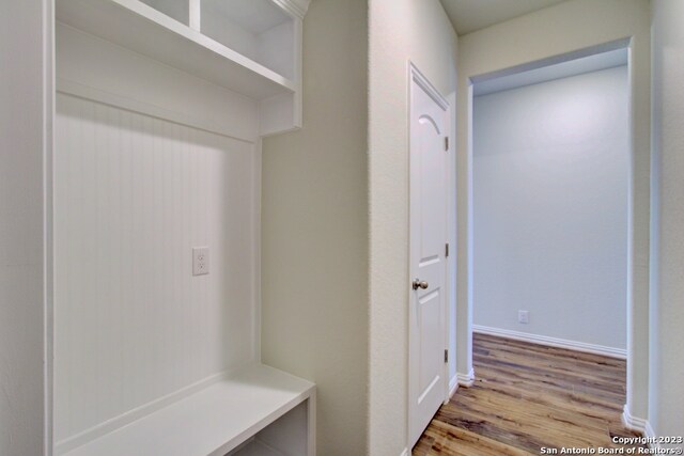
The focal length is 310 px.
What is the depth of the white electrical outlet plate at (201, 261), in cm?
146.8
